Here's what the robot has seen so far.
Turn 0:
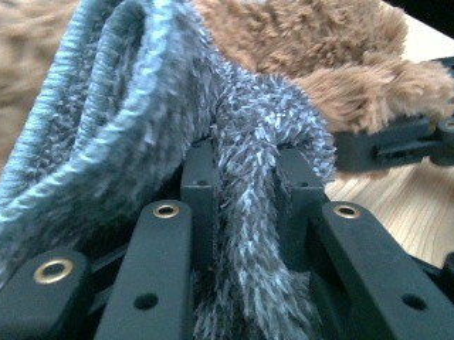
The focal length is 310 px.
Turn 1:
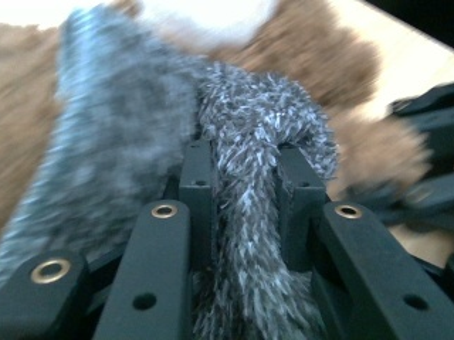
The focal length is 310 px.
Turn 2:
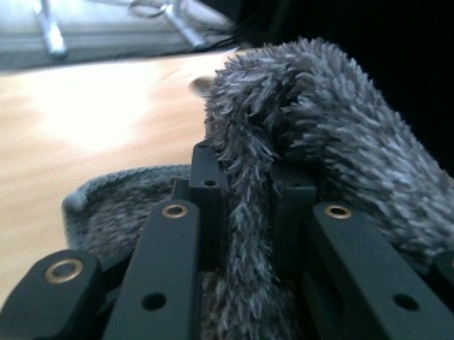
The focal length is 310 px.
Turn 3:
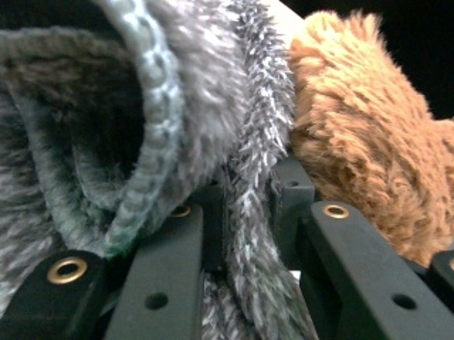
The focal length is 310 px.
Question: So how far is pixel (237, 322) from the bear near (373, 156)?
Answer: 6.2cm

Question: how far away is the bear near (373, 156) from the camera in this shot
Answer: 9.3cm

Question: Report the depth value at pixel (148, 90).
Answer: 6.4cm

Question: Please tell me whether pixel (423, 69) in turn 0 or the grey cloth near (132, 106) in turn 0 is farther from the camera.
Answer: Pixel (423, 69) in turn 0

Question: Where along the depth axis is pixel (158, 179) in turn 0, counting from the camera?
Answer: 8.7cm

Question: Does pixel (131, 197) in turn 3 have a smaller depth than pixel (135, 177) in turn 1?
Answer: Yes

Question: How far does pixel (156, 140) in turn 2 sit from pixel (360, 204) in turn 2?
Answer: 30.3cm

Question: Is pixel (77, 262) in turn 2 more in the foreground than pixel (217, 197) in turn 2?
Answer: Yes

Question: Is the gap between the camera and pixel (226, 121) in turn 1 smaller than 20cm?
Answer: Yes

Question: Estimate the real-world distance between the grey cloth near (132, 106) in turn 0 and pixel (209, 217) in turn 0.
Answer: 3.4cm

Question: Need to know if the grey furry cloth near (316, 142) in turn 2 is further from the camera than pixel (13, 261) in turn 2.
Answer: No

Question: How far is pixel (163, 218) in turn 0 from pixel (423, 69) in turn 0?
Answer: 12.7cm

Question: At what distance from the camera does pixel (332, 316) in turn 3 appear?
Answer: 6.8cm

